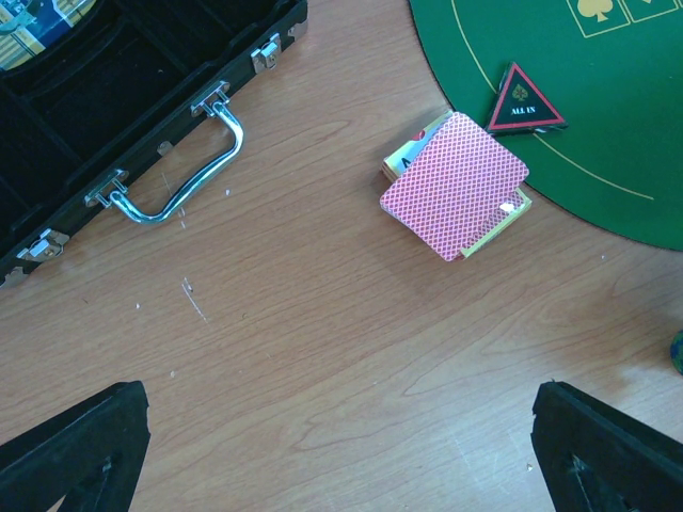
If an object sitting exactly at the photo's centre swapped places with the triangle, which way would that object move, right or left? Right.
If a perception system reported the triangle's side relative to the gripper in the camera view without error, which side would it report, left or right? Right.
